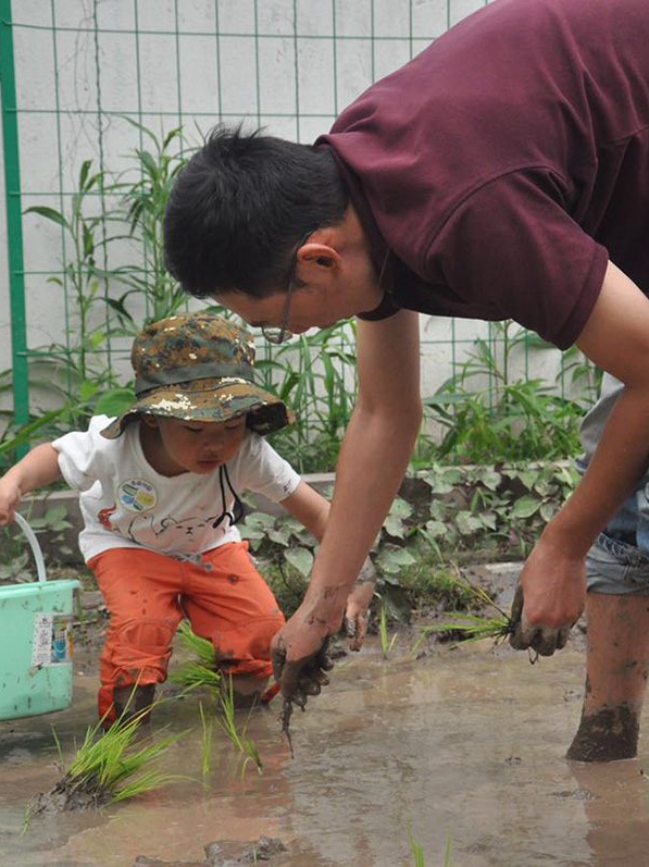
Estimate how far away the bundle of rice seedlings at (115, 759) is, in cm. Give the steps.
Endpoints: (32, 807), (178, 777)
Physical size ≈ 28.3 cm
Size in the image = √((178 − 32)² + (807 − 777)²) = 149 px
Focal length ≈ 1300 px
Distance from the camera = focal length × physical size / size in the image = 1300 × 28.3 / 149 = 246.9 cm
